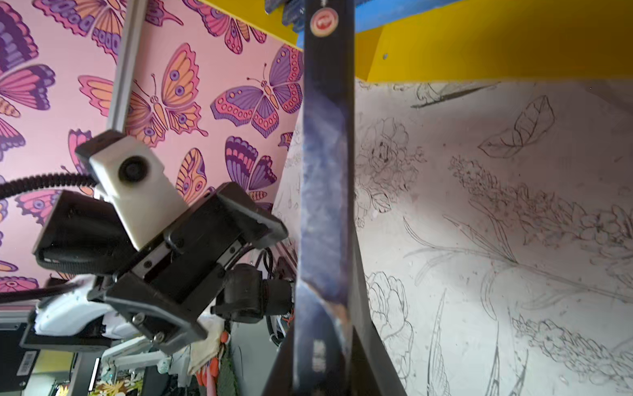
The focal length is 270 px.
camera-nearest of the surface at (331, 152) and the surface at (621, 311):
The surface at (331, 152).
the surface at (36, 275) distance from viewpoint:
644 mm.
farther-by the surface at (275, 81) vs the surface at (175, 76):
95 mm.
the surface at (5, 339)/the surface at (627, 80) farther from lens:
The surface at (5, 339).
Distance (the surface at (275, 81), the surface at (621, 311)):
724 mm.
Distance (the surface at (36, 275), the surface at (331, 152)):
886 mm.
